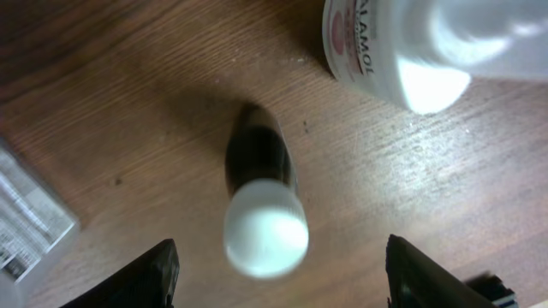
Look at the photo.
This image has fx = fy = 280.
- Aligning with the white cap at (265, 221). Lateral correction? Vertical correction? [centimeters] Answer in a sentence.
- For a straight-on approach to the white cap at (265, 221), shift the end effector 0.2 cm to the left and 1.1 cm up.
